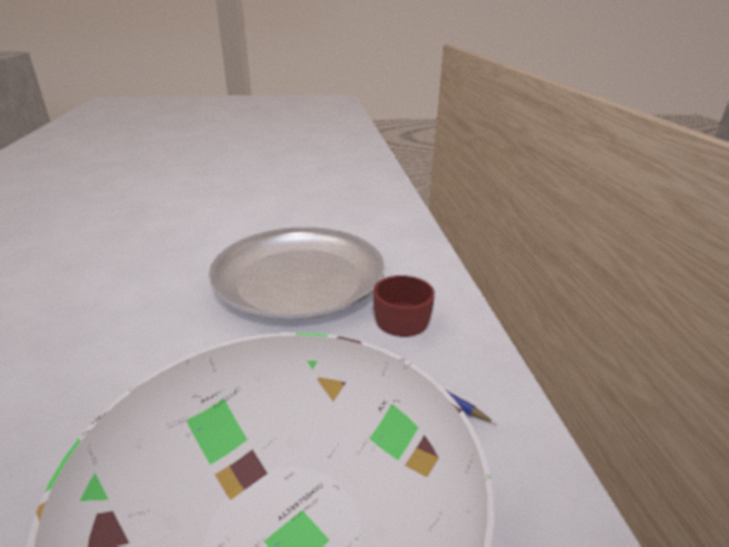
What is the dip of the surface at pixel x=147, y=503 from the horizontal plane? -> Roughly 38°.
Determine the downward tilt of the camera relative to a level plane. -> Roughly 31°.
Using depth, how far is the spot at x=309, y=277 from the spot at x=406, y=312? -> Roughly 162 millimeters.
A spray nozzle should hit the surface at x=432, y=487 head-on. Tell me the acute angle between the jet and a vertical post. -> Roughly 42°.
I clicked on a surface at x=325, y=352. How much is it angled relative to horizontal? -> Roughly 66°.
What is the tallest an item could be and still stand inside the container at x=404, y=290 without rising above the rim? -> Roughly 33 millimeters.
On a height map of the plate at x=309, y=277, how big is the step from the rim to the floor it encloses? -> Roughly 21 millimeters.
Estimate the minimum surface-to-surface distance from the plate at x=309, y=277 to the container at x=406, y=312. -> Roughly 9 millimeters.
